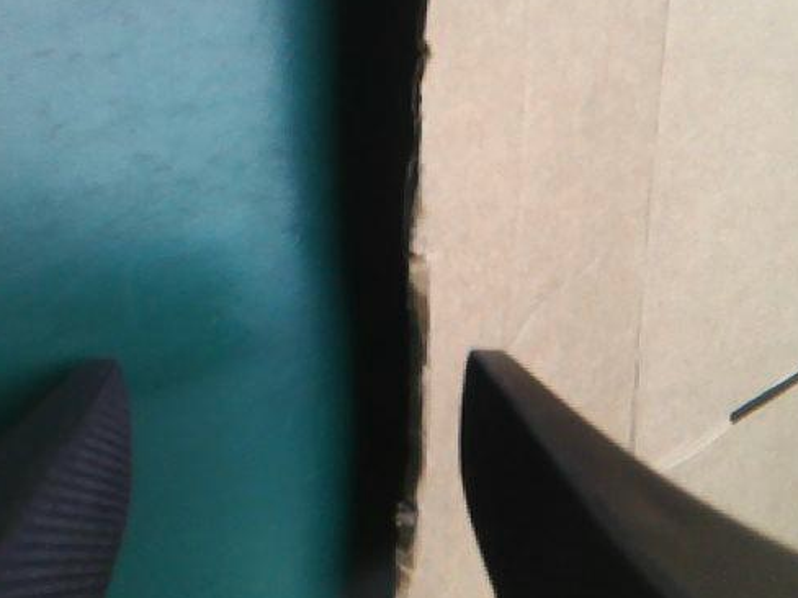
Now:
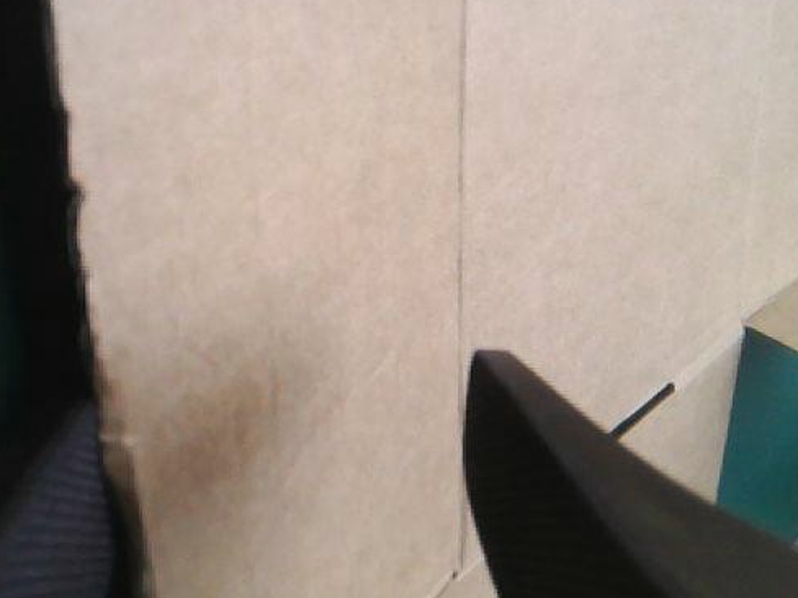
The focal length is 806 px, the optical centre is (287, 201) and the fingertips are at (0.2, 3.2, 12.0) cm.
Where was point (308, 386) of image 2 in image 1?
[538, 263]
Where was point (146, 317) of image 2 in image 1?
[450, 163]
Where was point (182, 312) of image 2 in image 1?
[470, 168]
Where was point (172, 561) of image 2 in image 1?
[442, 363]
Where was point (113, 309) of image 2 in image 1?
[434, 149]
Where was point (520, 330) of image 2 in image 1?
[690, 276]
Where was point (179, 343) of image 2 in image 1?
[465, 191]
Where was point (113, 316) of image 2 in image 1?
[433, 154]
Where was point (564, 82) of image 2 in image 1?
[742, 53]
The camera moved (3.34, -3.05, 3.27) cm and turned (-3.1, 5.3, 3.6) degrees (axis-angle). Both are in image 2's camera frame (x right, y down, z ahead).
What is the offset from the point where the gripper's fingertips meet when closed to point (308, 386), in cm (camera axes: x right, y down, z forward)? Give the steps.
Same point in image 1: (538, 263)
Lens distortion: small
Corrected for the turn = (538, 263) rotated by (3.1, -5.3, -3.6) degrees = (460, 205)
Shift in y = 205 - 386 = -181 px
Pixels from centre = 205 - 201 = 4 px
Depth = (focal length × move down - pixels from centre × move ahead) / shift = (806 × (-3.05) - 4 × 3.27) / (-181) = (-2458.3 - 13.08) / (-181) = -2471.38 / (-181) = 13.7 cm
Right of the camera = (x - centre x) × depth / focal length = (308 - 287) × 13.7 / 806 = 0.4 cm
Down from the camera = (y - centre y) × depth / focal length = (386 - 201) × 13.7 / 806 = 3.1 cm
Offset = (right, down, depth) - fingertips = (0.4, 3.1, 13.7) - (0.2, 3.2, 12.0) = (0.2, -0.1, 1.7) cm
Between the fingers? no
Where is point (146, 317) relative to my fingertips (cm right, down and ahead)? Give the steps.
Same point in image 1: (450, 163)
Lens distortion: small
Corrected for the turn = (450, 163) rotated by (3.1, -5.3, -3.6) degrees = (370, 112)
Shift in x = 370 - 146 = 224 px
Pixels from centre = 370 - 287 = 83 px
Depth = (focal length × move right - pixels from centre × move ahead) / shift = (806 × 3.34 - 83 × 3.27) / 224 = (2692.04 - 271.41) / 224 = 2420.63 / 224 = 10.8 cm
Right of the camera = (x - centre x) × depth / focal length = (146 - 287) × 10.8 / 806 = -1.9 cm
Down from the camera = (y - centre y) × depth / focal length = (317 - 201) × 10.8 / 806 = 1.6 cm
Offset = (right, down, depth) - fingertips = (-1.9, 1.6, 10.8) - (0.2, 3.2, 12.0) = (-2.1, -1.6, -1.2) cm
Between the fingers? no
